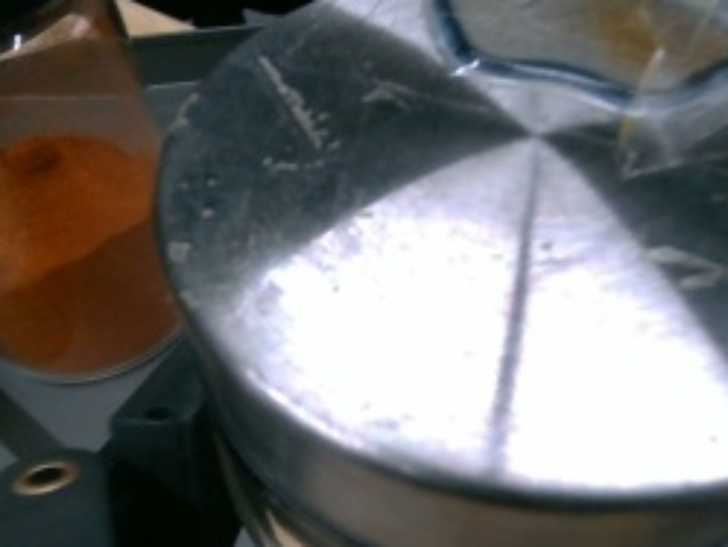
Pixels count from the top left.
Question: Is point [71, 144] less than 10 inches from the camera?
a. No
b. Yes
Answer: b. Yes

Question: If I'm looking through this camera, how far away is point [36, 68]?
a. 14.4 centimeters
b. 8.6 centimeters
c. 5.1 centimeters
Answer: a. 14.4 centimeters

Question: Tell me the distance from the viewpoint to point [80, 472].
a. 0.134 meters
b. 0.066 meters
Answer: b. 0.066 meters

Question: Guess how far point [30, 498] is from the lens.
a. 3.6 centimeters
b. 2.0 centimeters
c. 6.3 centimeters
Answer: c. 6.3 centimeters

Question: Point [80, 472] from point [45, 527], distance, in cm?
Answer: 0.7 centimeters

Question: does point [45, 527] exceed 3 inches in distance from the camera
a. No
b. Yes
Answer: a. No

